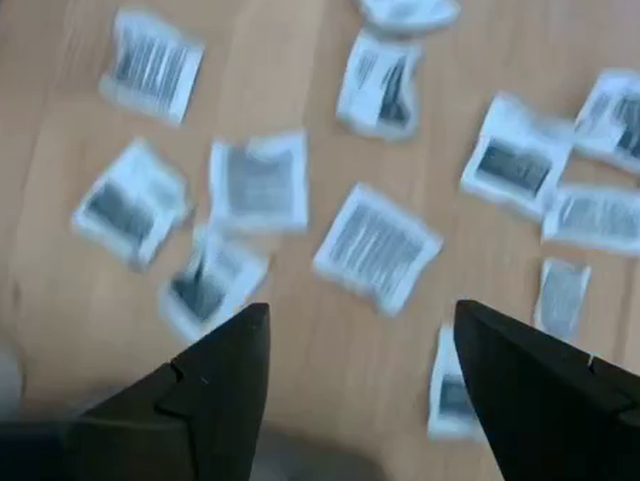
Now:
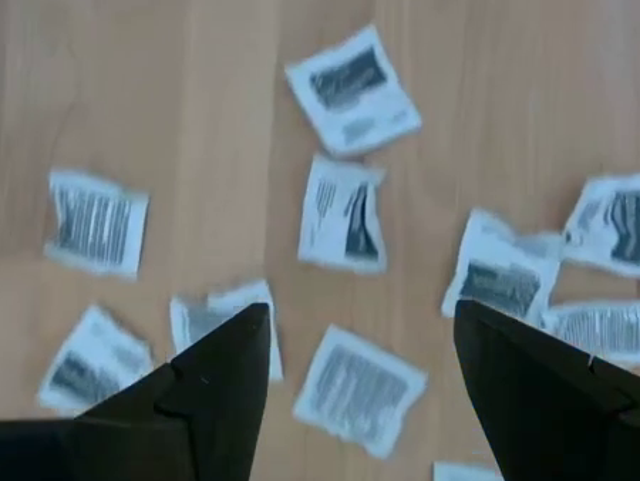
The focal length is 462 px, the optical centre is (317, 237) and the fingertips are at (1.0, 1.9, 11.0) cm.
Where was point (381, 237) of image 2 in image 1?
[412, 108]
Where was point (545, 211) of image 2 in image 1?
[560, 100]
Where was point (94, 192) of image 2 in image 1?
[155, 36]
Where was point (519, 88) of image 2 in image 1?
out of view
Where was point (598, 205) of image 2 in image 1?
[607, 102]
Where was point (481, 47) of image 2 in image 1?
out of view
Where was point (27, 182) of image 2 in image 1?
[94, 18]
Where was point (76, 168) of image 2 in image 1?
[143, 9]
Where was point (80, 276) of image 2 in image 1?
[129, 112]
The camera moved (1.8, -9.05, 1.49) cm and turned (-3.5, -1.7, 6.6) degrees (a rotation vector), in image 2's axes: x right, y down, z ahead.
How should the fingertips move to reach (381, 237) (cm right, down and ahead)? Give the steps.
In image 1: (412, 108)
Lens distortion: small
Without the rotation = (412, 108) rotated by (3.5, 1.7, -6.6) degrees = (411, 65)
Parallax in y = 65 - 237 = -172 px
Pixels from centre = 65 - 237 = -172 px
Depth = (focal length * move down - pixels from centre * move ahead) / parallax = (462 * (-9.05) - (-172) * 1.49) / (-172) = (-4181.1 - (-256.28)) / (-172) = -3924.82 / (-172) = 22.8 cm
Right of the camera = (x - centre x) * depth / focal length = (381 - 317) * 22.8 / 462 = 3.2 cm
Down from the camera = (y - centre y) * depth / focal length = (237 - 237) * 22.8 / 462 = 0.0 cm
From the fingertips = (right, down, depth) - fingertips = (3.2, 0.0, 22.8) - (1.0, 1.9, 11.0) = (2.2, -1.9, 11.8) cm
Between the fingers? no
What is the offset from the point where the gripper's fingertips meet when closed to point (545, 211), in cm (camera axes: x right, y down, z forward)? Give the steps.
In image 1: (560, 100)
Lens distortion: small
Without the rotation = (560, 100) rotated by (3.5, 1.7, -6.6) degrees = (564, 37)
Parallax in y = 37 - 211 = -174 px
Pixels from centre = 37 - 237 = -200 px
Depth = (focal length * move down - pixels from centre * move ahead) / parallax = (462 * (-9.05) - (-200) * 1.49) / (-174) = (-4181.1 - (-298)) / (-174) = -3883.1 / (-174) = 22.3 cm
Right of the camera = (x - centre x) * depth / focal length = (545 - 317) * 22.3 / 462 = 11.0 cm
Down from the camera = (y - centre y) * depth / focal length = (211 - 237) * 22.3 / 462 = -1.3 cm
From the fingertips = (right, down, depth) - fingertips = (11.0, -1.3, 22.3) - (1.0, 1.9, 11.0) = (10.0, -3.2, 11.3) cm
Between the fingers? no
